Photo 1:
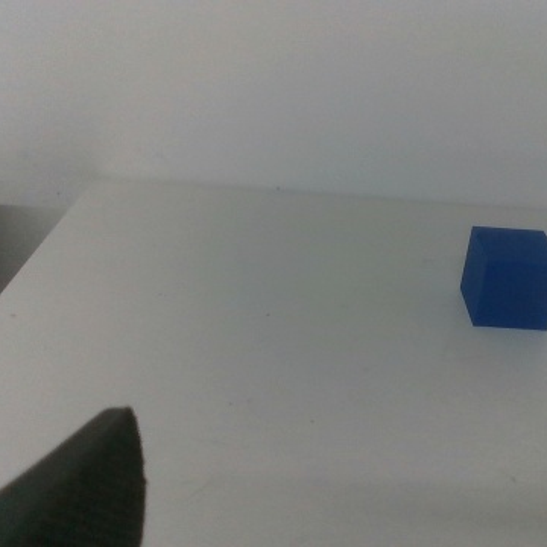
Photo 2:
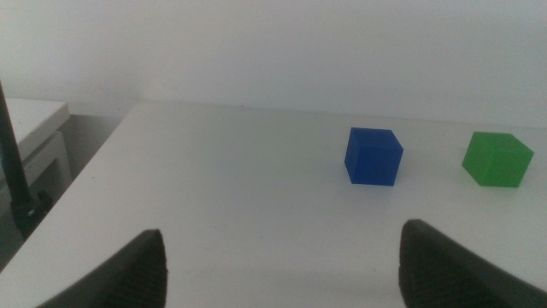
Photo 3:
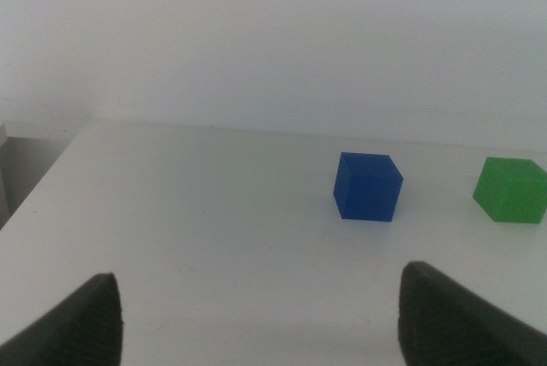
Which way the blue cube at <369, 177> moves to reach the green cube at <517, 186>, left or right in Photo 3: right.
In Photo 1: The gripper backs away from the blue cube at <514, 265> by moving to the left.
